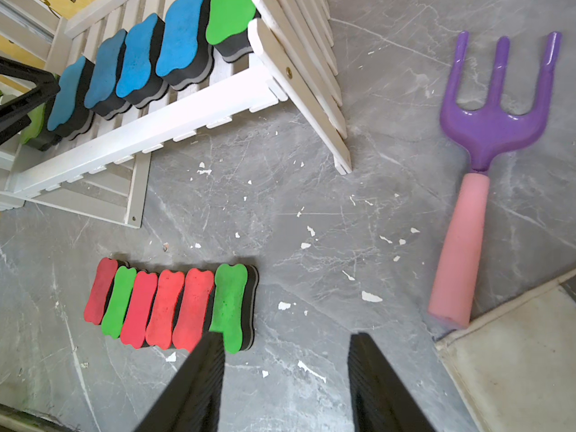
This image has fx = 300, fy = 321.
Should the TCP slide left or right to align with the pink handle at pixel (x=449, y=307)?
Answer: right
How far does the arm still need to advance before the fingertips are even with the pink handle (cm)? Number only.
Answer: 8.4
